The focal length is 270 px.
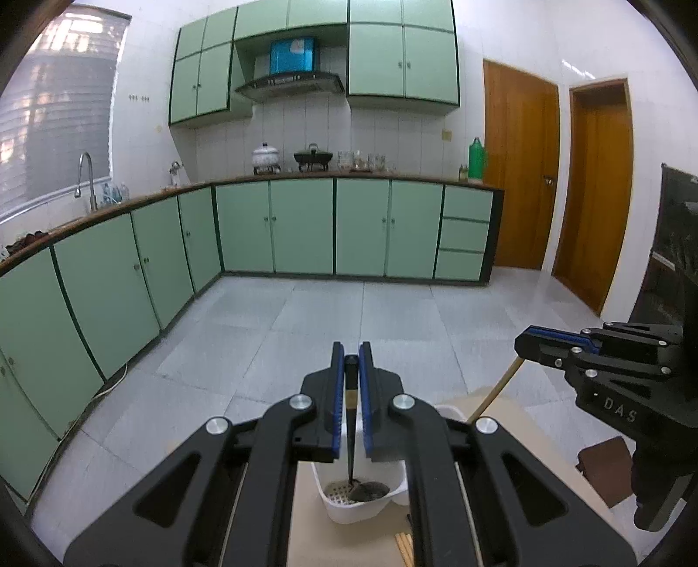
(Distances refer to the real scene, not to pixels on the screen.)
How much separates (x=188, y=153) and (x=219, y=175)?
0.416 m

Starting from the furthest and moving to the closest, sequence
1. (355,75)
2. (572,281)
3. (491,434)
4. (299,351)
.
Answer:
1. (572,281)
2. (355,75)
3. (299,351)
4. (491,434)

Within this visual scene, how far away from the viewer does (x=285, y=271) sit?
202.1cm

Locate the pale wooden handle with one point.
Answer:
(497, 388)

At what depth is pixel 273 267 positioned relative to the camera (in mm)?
2013

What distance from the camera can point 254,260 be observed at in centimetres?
200.3

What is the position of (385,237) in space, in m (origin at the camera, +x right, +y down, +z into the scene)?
(0.241, -0.334, 1.834)

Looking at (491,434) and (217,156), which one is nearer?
(491,434)

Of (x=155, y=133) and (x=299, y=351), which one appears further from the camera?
(x=155, y=133)

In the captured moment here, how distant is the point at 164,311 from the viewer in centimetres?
128.0

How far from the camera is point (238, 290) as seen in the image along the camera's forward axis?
6.058ft

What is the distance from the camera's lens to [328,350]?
1292mm

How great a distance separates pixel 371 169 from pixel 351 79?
0.695 meters

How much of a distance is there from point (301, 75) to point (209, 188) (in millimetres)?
1076

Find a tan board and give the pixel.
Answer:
[340, 541]

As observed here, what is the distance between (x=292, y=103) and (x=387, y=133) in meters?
0.887

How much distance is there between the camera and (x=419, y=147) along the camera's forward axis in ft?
6.633

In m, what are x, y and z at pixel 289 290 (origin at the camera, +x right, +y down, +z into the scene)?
(-0.430, 0.037, 1.860)

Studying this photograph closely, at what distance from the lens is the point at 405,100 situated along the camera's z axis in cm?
154.1
